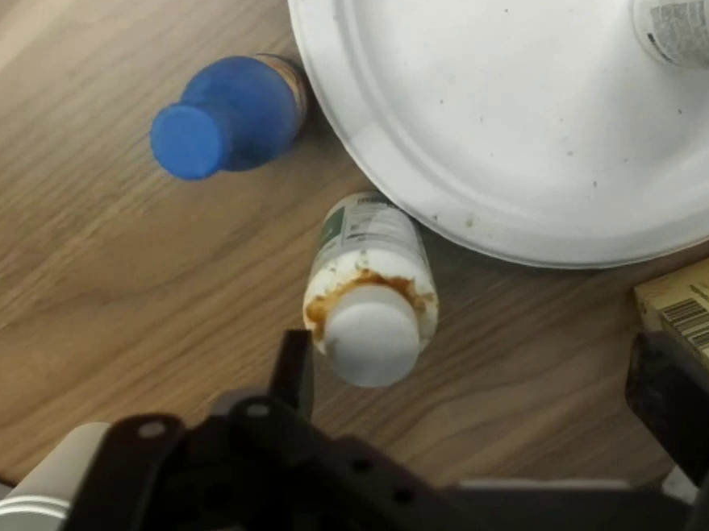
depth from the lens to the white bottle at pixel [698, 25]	174 millimetres
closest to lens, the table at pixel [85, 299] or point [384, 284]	point [384, 284]
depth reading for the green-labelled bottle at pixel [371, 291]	162 millimetres
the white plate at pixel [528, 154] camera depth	233 millimetres
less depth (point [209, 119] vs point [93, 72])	point [209, 119]
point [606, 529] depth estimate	86 millimetres
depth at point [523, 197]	232 millimetres
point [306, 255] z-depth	252 millimetres
